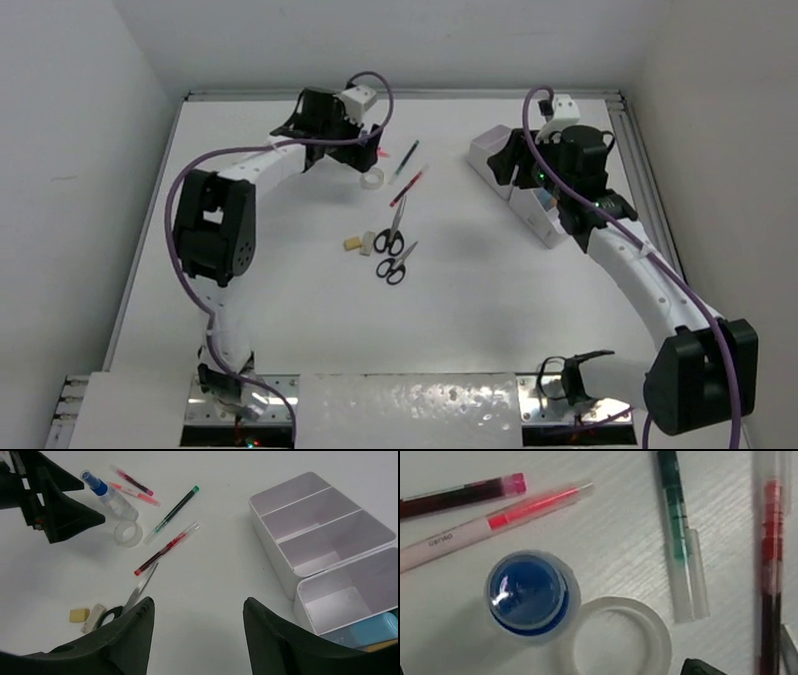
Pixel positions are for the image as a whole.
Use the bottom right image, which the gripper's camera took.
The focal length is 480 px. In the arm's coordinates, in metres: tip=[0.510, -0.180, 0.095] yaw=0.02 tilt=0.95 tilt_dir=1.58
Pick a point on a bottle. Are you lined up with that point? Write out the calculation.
Bottle: at (527, 592)
Spot straight below the gripper: (543, 659)
Error right in the picture ~ -0.002 m
Error up in the picture ~ 0.021 m
Picture right, in the arm's axes = (cos(yaw), sin(yaw)) = (cos(0.02), sin(0.02)) = (1.000, 0.020)
Picture up, in the arm's axes = (-sin(yaw), cos(yaw)) = (-0.020, 1.000)
Move = error right * picture right + error up * picture up = -0.002 * (1.000, 0.020) + 0.021 * (-0.020, 1.000) = (-0.002, 0.021) m
Target = tip + move = (0.510, -0.180) + (-0.002, 0.021) = (0.508, -0.159) m
Distance to move = sqrt((-0.002)**2 + 0.021**2) = 0.021 m
Lined up (within 0.02 m)? 0.021 >= 0.02, so no
